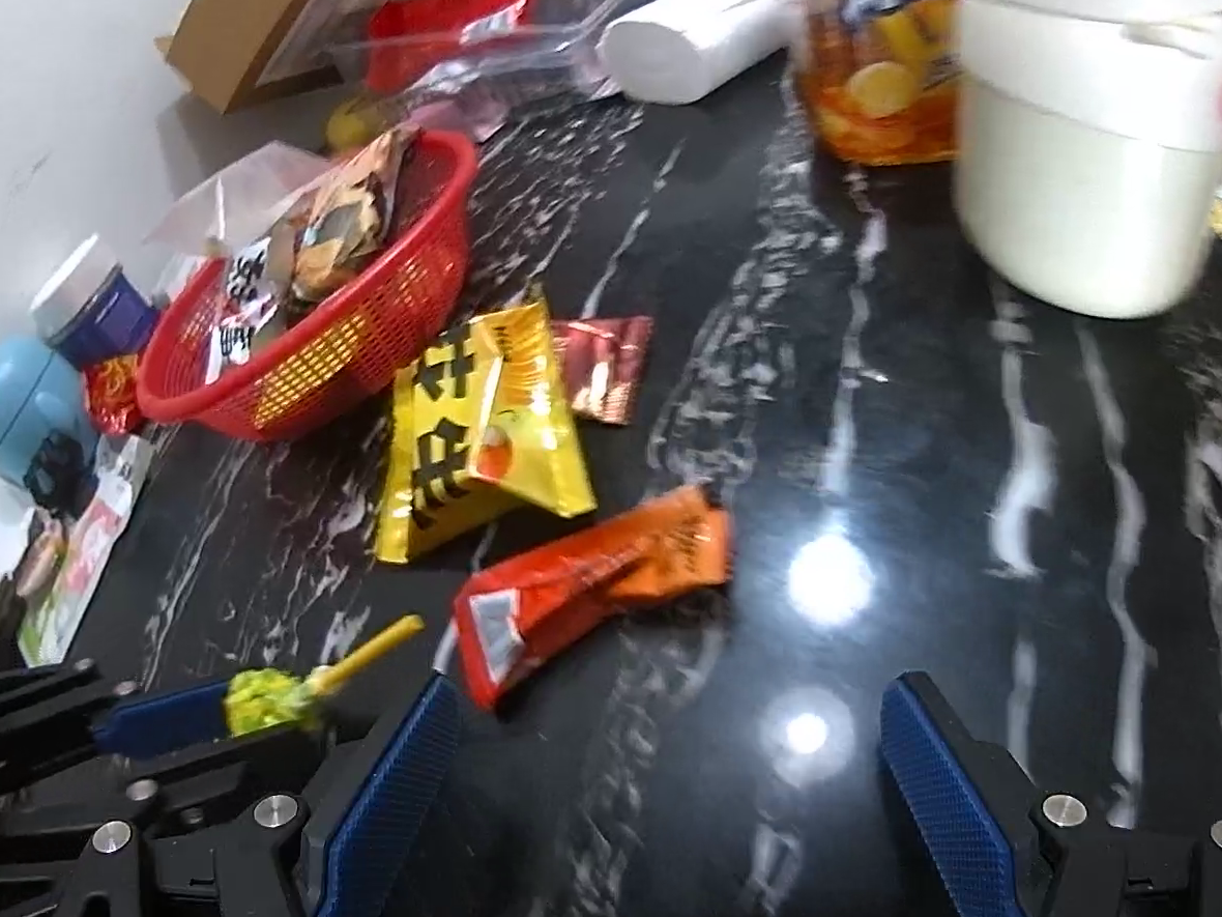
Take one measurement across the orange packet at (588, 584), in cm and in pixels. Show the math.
Actual span ≈ 7.8 cm
Opposite edges: (459, 655), (724, 510)
Span in pixels = √((724 − 459)² + (655 − 510)²) = 302 px
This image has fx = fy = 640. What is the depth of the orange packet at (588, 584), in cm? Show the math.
Depth = focal length × actual span ÷ span in pixels = 640 × 7.8 ÷ 302 = 16.5 cm
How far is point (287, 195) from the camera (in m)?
0.229
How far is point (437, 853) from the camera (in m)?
0.136
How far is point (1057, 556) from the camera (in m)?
0.142
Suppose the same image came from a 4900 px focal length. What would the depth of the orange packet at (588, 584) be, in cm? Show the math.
Depth = focal length × actual span ÷ span in pixels = 4900 × 7.8 ÷ 302 = 126.6 cm
